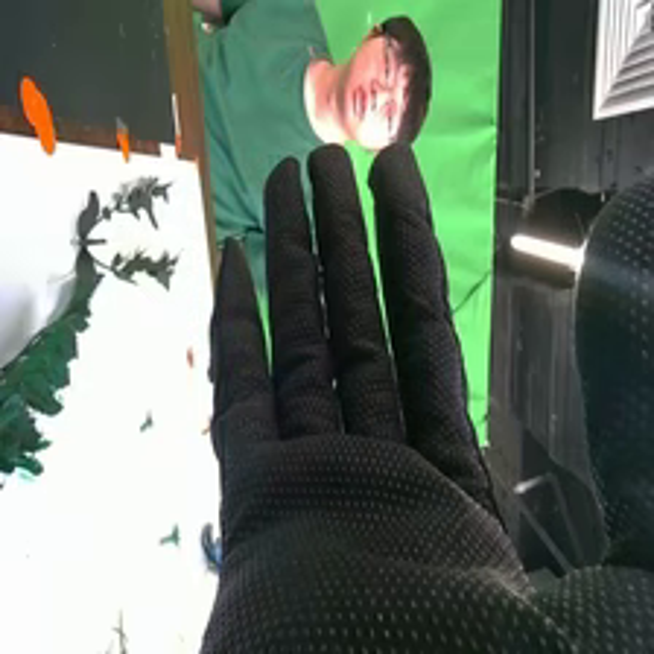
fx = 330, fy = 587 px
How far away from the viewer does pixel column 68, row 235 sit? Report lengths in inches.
Roughly 7.2 inches.
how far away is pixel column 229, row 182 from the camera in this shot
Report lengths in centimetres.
It's about 89.6 centimetres away.
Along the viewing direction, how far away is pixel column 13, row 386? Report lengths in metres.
Somewhere near 0.141 metres.
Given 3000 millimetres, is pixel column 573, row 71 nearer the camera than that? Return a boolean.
true
